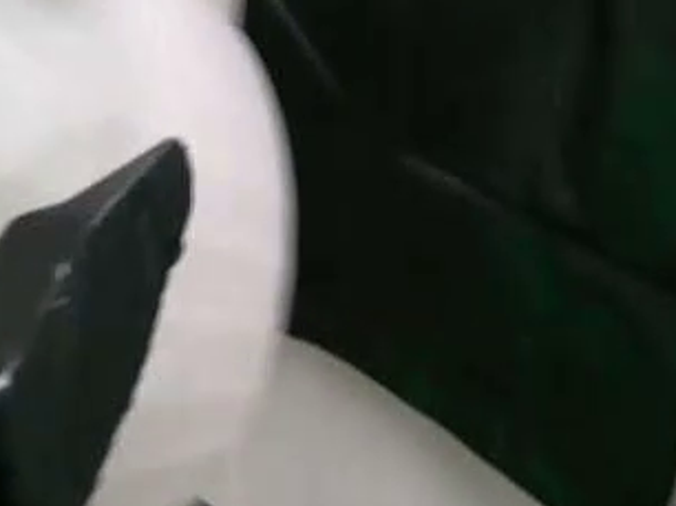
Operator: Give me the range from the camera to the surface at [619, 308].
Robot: About 369 mm.
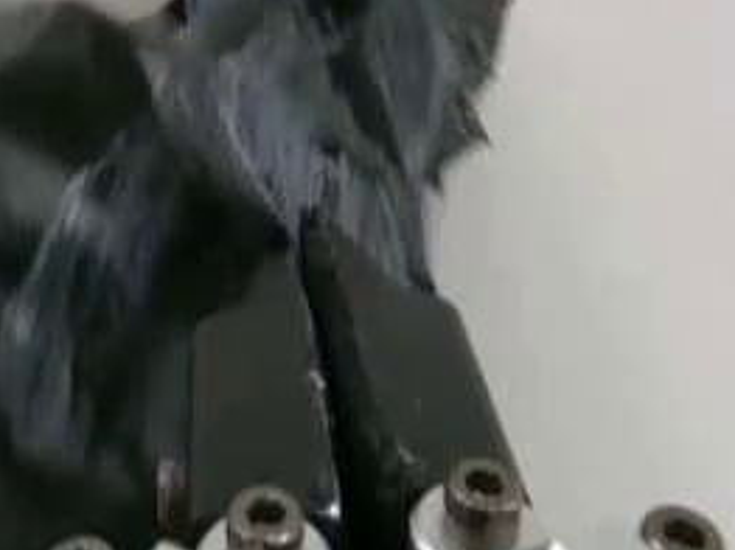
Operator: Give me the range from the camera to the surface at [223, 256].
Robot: About 140 mm.
